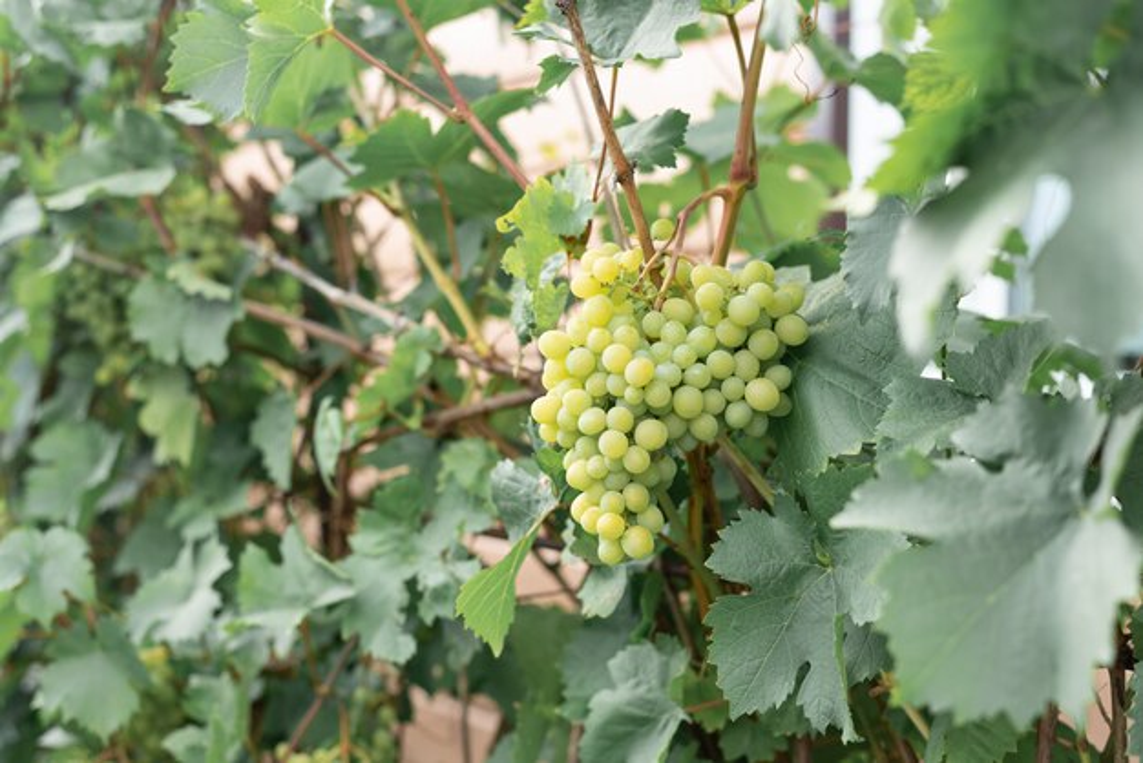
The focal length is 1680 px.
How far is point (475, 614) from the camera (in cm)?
86.9
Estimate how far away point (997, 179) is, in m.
0.613
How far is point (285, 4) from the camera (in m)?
0.892
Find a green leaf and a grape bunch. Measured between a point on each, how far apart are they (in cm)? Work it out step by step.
Green leaf: pixel (793, 610), depth ≈ 82.4 cm
Grape bunch: pixel (660, 382), depth ≈ 79.5 cm
Gap across the image ≈ 13.0 cm
Depth gap = 82.4 - 79.5 = 2.9 cm
Total distance = √(gap across the image² + depth gap²) = √(13.0² + 2.9²) = 13.3 cm
